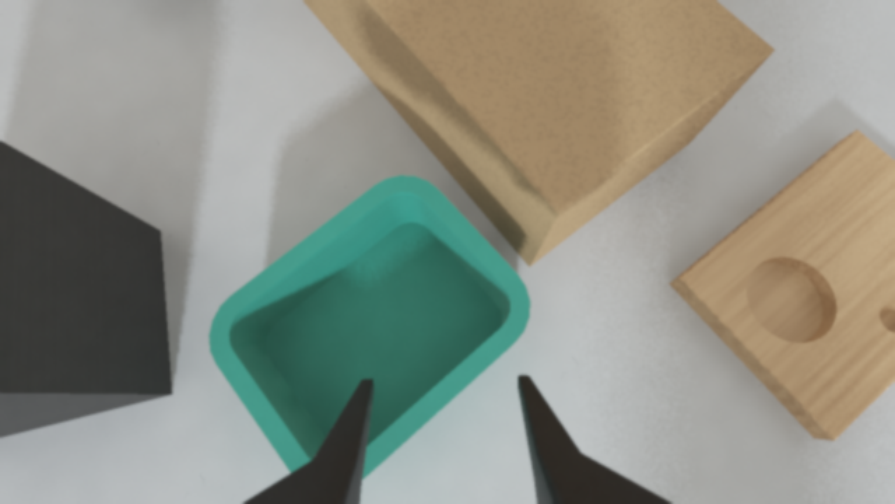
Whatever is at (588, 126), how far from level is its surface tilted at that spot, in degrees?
0 degrees
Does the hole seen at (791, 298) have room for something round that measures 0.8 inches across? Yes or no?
yes
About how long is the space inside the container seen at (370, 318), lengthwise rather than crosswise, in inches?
3.3 inches
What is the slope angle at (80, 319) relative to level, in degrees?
90 degrees
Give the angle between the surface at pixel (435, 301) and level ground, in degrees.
0 degrees
